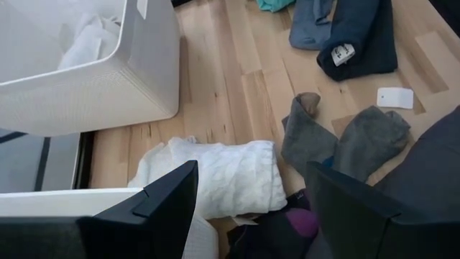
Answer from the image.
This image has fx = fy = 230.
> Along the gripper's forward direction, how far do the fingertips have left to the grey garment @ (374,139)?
21.2 cm
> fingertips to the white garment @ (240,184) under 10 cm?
No
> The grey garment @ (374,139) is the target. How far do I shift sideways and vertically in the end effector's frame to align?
Right: 19.3 cm, down: 6.9 cm
